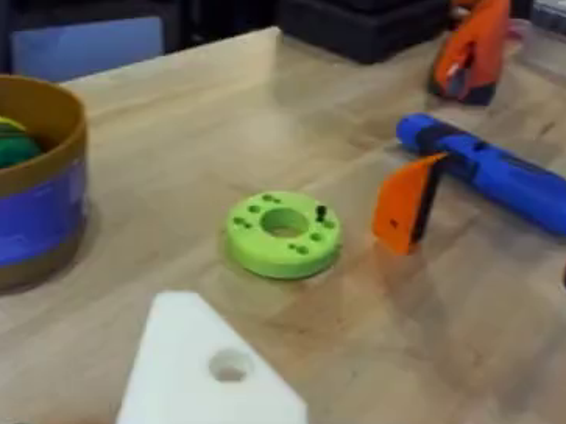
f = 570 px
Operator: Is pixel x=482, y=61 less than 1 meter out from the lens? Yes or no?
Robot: yes
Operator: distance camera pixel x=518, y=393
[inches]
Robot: 13.7 inches, roughly.
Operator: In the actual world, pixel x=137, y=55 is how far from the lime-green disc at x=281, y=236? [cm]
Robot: 124.1 centimeters or so.
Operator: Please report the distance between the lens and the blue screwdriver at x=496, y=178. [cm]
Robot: Roughly 49.6 centimeters from the viewpoint.
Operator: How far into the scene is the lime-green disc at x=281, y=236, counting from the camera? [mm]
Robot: 451 millimeters from the camera.
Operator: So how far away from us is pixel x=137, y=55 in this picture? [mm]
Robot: 1547 millimeters.
